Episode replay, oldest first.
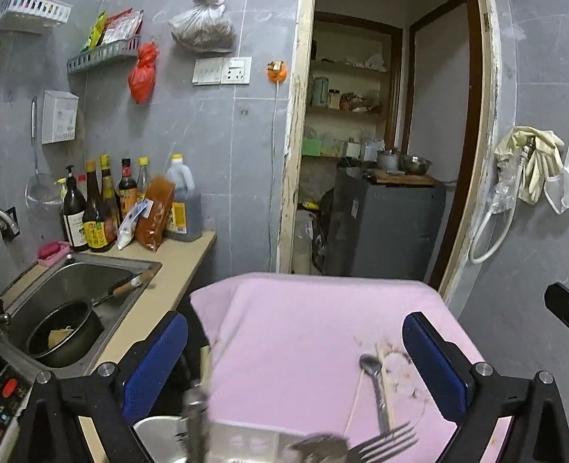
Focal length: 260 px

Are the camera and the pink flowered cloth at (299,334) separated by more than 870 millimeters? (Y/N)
N

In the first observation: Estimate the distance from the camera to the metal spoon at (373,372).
The metal spoon at (373,372) sits about 358 millimeters away.

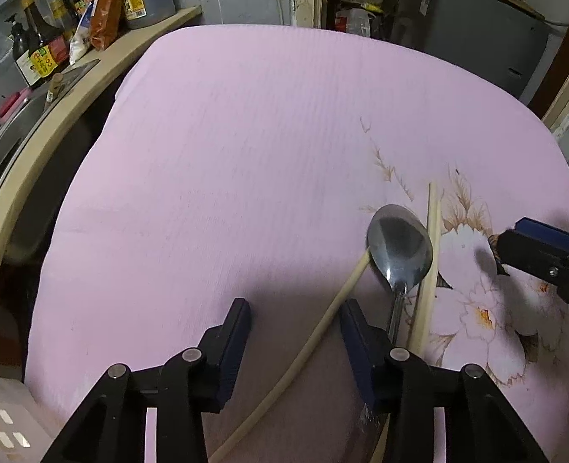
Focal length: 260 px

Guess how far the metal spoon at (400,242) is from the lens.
125 millimeters.

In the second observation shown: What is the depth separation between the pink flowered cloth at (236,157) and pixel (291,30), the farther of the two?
Close to 37 millimeters.

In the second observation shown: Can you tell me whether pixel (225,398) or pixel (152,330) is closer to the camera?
It looks like pixel (225,398) is nearer.

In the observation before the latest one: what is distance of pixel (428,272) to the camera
1322 millimeters.

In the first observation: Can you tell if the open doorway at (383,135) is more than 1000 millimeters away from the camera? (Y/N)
Y

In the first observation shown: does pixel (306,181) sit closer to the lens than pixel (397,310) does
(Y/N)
N

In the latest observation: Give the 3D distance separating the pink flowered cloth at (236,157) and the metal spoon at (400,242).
Roughly 113 millimeters.

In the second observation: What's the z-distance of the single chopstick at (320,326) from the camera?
Roughly 117 millimeters.

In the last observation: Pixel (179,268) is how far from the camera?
Looks like 133 millimeters.

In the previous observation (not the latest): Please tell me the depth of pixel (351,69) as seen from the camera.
I'd estimate 1779 millimeters.

